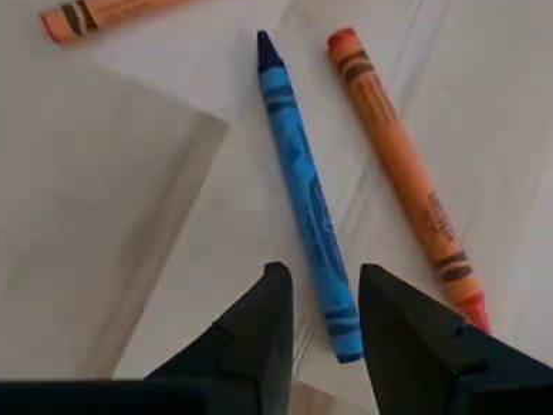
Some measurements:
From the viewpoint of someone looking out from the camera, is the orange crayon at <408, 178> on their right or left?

Right.

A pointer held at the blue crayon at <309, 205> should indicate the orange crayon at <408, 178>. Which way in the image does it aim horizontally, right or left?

Right.

